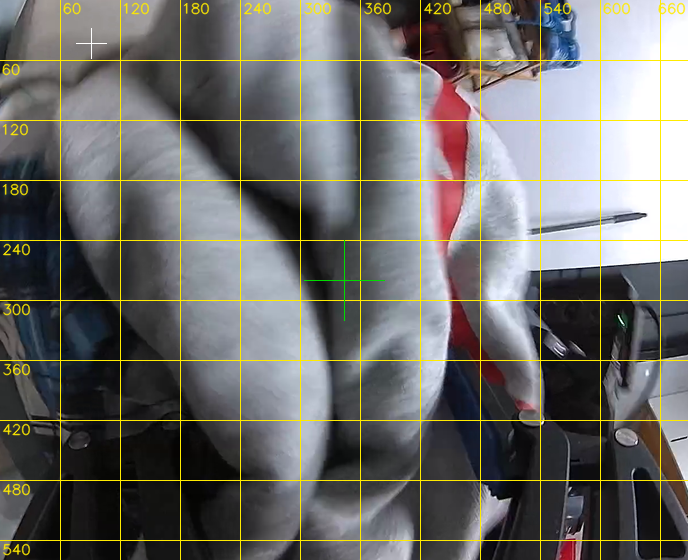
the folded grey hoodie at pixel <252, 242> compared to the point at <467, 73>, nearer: the folded grey hoodie at pixel <252, 242>
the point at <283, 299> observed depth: 7.4 cm
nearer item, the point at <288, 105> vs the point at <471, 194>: the point at <288, 105>
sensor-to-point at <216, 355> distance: 6.4 cm
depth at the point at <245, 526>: 6.3 cm
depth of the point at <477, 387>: 9.1 cm
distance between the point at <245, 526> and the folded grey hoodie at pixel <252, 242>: 6.6 cm
